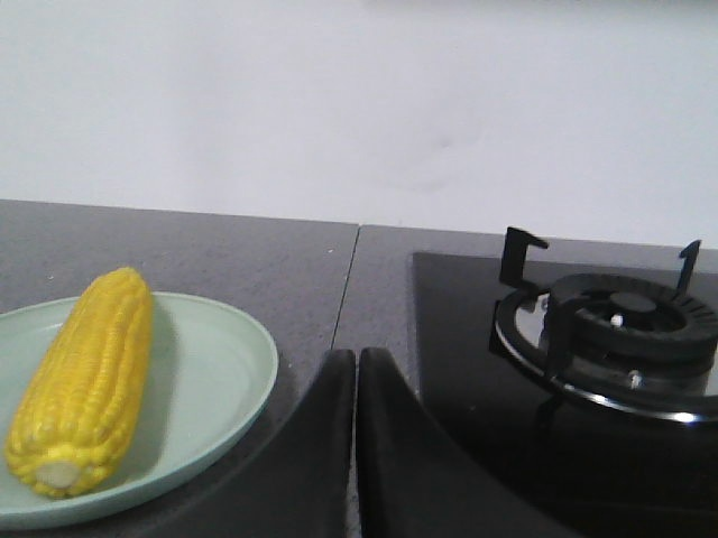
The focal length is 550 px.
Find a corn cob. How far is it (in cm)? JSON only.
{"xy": [71, 432], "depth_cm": 23.3}
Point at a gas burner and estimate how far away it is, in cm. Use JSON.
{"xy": [619, 342], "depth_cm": 35.2}
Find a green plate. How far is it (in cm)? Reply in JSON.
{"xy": [213, 369], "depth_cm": 33.9}
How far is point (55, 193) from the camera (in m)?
0.671
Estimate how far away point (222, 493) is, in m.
0.066
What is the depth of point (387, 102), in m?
0.616
